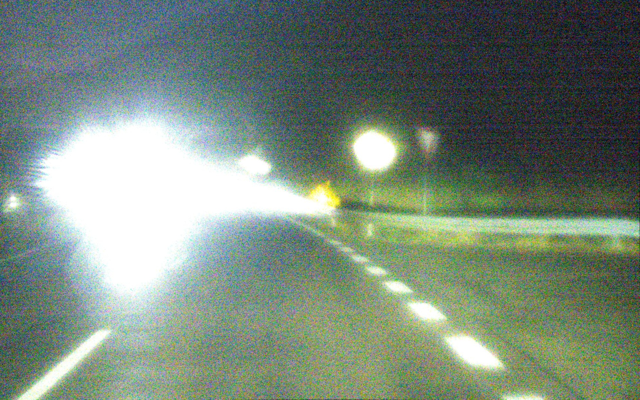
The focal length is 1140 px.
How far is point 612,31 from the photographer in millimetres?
32361

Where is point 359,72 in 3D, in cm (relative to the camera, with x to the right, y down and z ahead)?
(133, -393, 3661)

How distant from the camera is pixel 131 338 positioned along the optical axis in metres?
11.1

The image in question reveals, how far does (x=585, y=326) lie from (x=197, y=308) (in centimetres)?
450

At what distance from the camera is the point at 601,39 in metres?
32.4

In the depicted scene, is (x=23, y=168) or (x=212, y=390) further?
(x=23, y=168)

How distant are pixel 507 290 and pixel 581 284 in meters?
1.35

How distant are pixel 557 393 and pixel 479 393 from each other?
2.02ft

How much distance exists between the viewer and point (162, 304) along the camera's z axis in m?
13.7

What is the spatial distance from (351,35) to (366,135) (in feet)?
10.6

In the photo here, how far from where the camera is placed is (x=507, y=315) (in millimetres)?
13144

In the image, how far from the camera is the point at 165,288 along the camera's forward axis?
16117mm

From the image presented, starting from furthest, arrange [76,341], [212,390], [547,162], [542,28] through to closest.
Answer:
1. [547,162]
2. [542,28]
3. [76,341]
4. [212,390]

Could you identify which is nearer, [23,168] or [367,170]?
[23,168]

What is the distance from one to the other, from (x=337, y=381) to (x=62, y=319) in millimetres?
4924

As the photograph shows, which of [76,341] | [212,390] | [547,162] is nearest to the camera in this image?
[212,390]

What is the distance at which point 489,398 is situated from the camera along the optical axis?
26.9 ft

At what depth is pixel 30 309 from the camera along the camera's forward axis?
44.6 ft

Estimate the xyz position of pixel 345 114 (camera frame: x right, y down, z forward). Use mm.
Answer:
(899, -2601, 36716)

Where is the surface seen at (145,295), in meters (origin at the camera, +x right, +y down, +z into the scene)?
(-2.29, 1.32, 15.19)

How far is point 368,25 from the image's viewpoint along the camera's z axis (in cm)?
3639

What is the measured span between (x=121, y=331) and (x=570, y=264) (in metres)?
11.4

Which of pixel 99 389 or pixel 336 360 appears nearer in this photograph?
pixel 99 389
